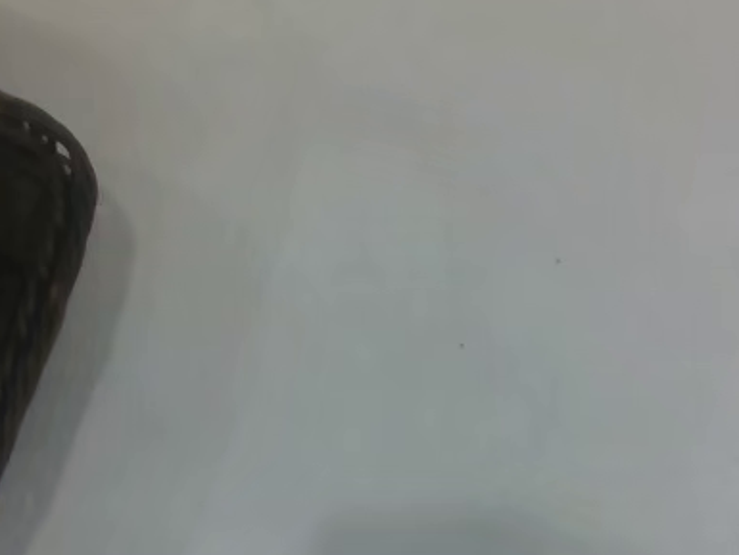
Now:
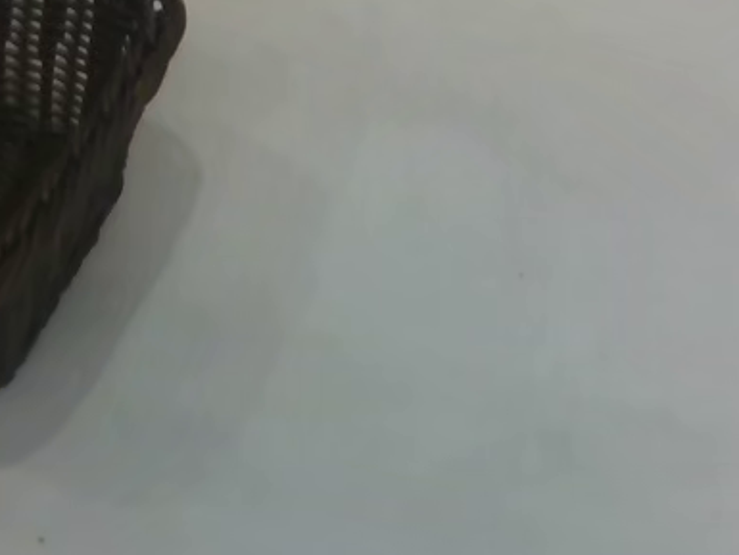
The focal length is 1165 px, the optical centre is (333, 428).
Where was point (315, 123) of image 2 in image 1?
[250, 160]
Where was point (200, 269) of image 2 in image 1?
[141, 362]
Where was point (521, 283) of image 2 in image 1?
[462, 353]
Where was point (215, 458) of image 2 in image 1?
out of view
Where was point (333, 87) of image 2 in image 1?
[267, 106]
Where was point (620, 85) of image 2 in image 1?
[582, 77]
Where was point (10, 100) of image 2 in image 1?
out of view
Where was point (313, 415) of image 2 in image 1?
[259, 523]
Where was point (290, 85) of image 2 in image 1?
[222, 107]
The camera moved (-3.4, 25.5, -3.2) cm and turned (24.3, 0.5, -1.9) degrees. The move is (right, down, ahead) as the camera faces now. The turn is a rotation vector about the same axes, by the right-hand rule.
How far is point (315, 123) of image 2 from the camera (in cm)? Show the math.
In image 1: (250, 160)
Lens distortion: small
With the camera's turn undone = (250, 160) rotated by (-24.3, -0.5, 1.9) degrees = (241, 659)
Shift in y = 659 - 123 = 536 px
Pixels from centre = 659 - 428 = 231 px
Depth = (focal length × move down - pixels from centre × move ahead) / shift = (1165 × 25.5 - 231 × (-3.2)) / 536 = (29707.5 - (-739.2)) / 536 = 30446.7 / 536 = 56.8 cm
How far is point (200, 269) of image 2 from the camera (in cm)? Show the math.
In image 1: (141, 362)
Lens distortion: small
With the camera's turn undone = (141, 362) rotated by (-24.3, -0.5, 1.9) degrees = (111, 869)
Shift in y = 869 - 269 = 600 px
Pixels from centre = 869 - 428 = 441 px
Depth = (focal length × move down - pixels from centre × move ahead) / shift = (1165 × 25.5 - 441 × (-3.2)) / 600 = (29707.5 - (-1411.2)) / 600 = 31118.7 / 600 = 51.9 cm
